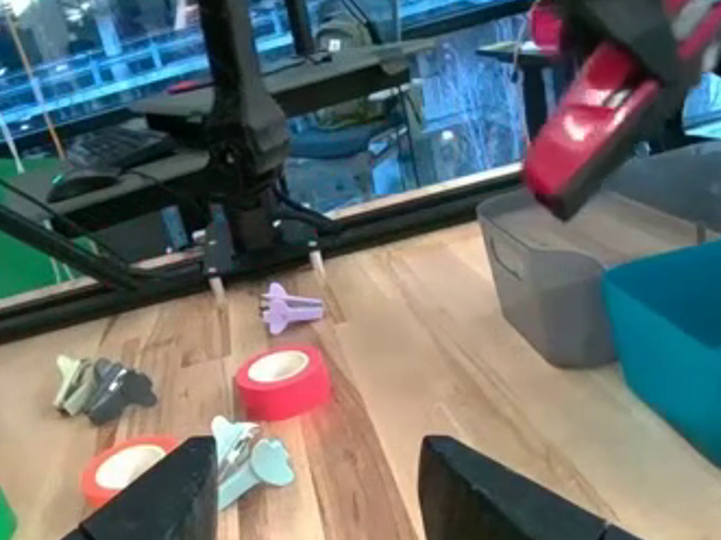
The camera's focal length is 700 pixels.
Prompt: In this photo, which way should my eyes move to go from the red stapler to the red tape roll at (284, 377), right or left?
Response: left

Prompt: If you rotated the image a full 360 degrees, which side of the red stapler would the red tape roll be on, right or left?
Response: left

